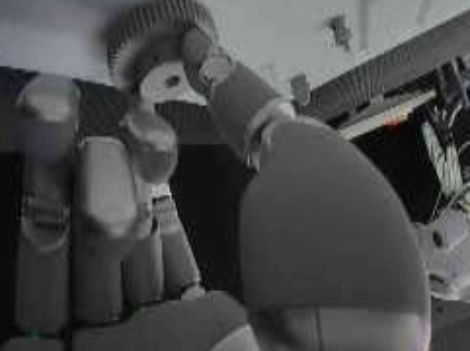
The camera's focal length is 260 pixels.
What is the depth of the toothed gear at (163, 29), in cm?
12.1
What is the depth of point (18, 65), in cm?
11.5
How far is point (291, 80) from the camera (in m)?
0.268
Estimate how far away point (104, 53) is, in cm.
13.5
